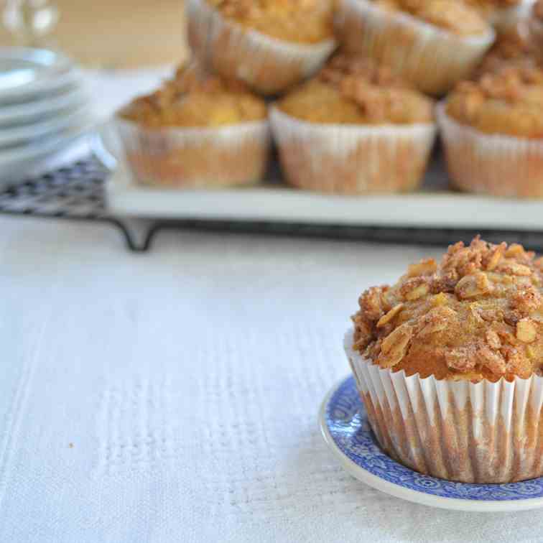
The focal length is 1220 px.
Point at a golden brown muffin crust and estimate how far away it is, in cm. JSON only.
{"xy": [358, 96], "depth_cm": 51.5}
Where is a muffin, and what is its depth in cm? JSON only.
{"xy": [353, 131], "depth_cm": 51.6}
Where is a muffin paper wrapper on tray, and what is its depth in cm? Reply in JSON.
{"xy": [352, 154], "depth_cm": 52.3}
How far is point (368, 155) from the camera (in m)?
0.523
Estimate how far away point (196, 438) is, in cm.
40.5
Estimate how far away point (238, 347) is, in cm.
45.7
